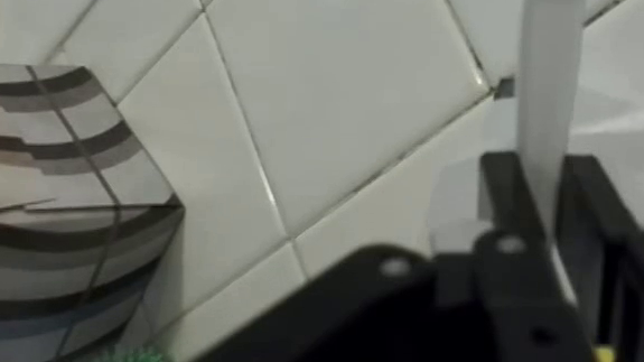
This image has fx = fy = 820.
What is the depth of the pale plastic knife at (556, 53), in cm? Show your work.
Physical size: about 1.2 cm
Endpoints: (519, 50), (579, 56)
Apparent size = sqrt((579 - 519)^2 + (56 - 50)^2) = 60 px
Depth = focal length * physical size / apparent size = 820 * 1.2 / 60 = 16.4 cm
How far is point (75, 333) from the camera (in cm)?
37.9
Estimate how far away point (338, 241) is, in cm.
31.4
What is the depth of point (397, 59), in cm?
29.8
